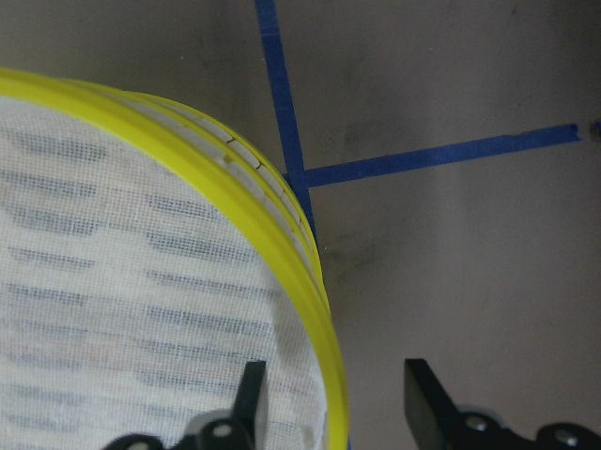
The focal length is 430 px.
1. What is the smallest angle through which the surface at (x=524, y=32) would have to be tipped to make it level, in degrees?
roughly 0 degrees
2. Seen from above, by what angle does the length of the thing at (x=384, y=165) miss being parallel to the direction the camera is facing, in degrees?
roughly 76 degrees
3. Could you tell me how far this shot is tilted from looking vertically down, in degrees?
roughly 14 degrees
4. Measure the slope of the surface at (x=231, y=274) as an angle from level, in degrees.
roughly 7 degrees
